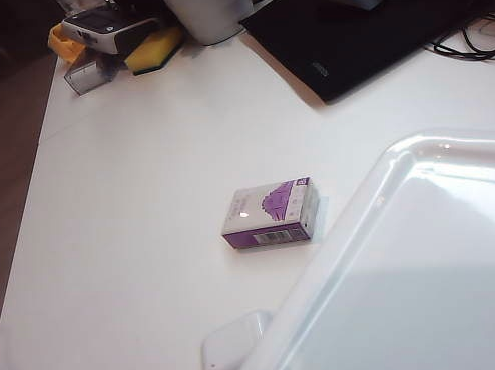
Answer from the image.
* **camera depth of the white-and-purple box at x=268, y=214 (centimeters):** 38.1
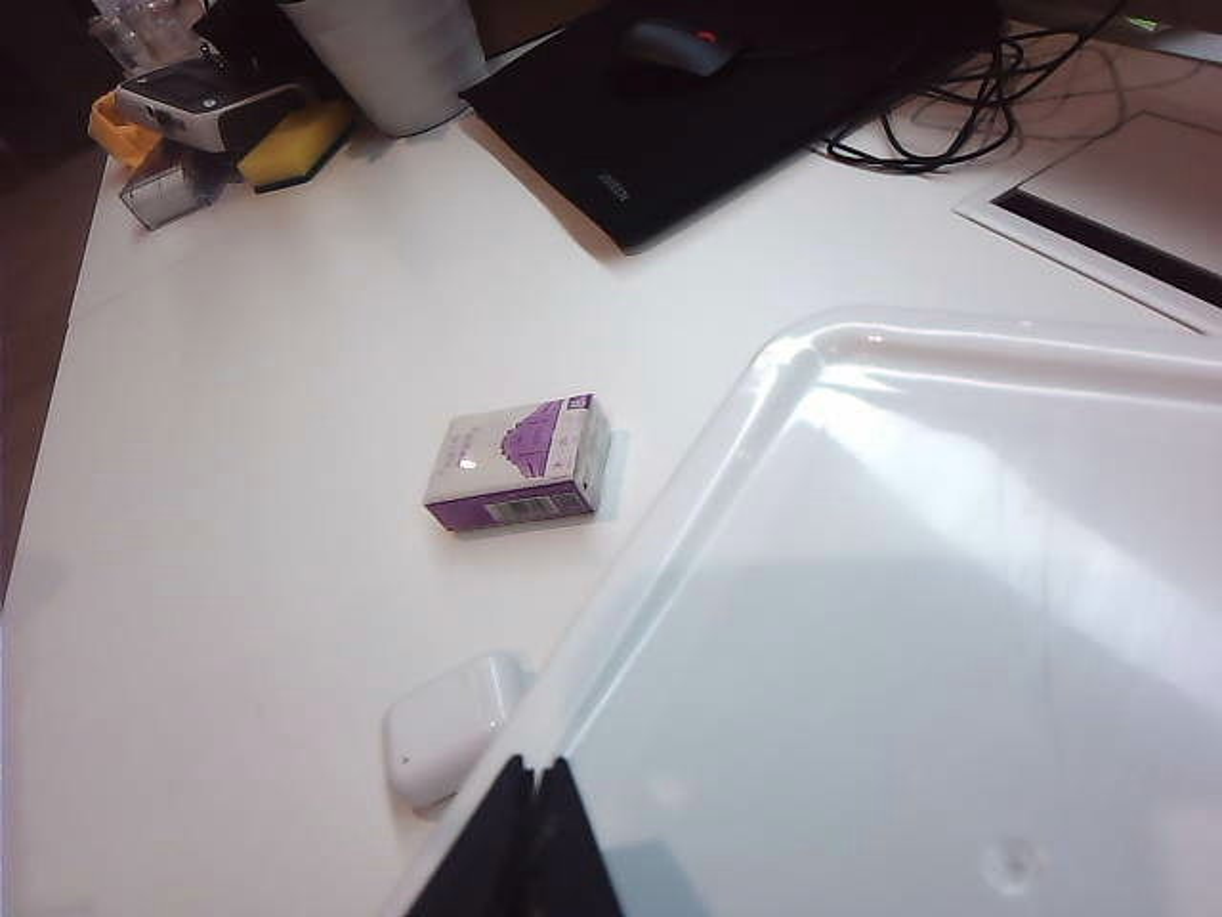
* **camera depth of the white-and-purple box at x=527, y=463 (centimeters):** 37.7
